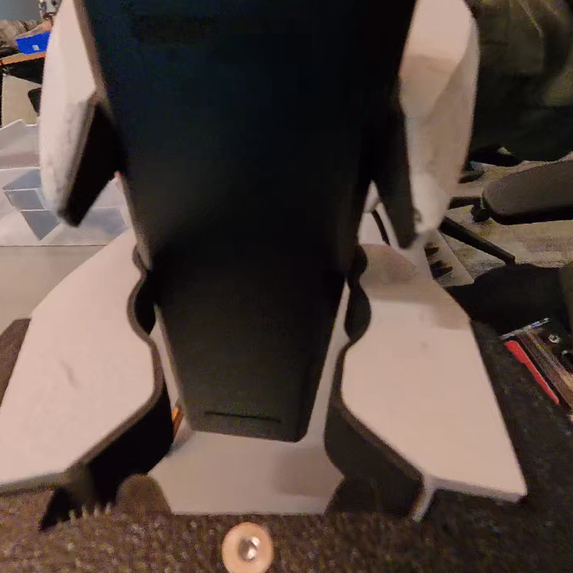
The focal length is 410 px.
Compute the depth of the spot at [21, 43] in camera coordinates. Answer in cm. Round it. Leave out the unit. 273
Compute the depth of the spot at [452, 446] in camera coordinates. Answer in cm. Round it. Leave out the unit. 7
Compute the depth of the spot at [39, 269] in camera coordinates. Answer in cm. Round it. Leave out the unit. 43
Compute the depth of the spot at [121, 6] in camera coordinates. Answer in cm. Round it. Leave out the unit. 6
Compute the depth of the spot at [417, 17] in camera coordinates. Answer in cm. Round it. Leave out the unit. 9
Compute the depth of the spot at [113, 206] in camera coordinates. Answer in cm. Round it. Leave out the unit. 41
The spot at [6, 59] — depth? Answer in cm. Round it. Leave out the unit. 271
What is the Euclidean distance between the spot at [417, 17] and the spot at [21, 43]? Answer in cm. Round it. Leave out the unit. 372
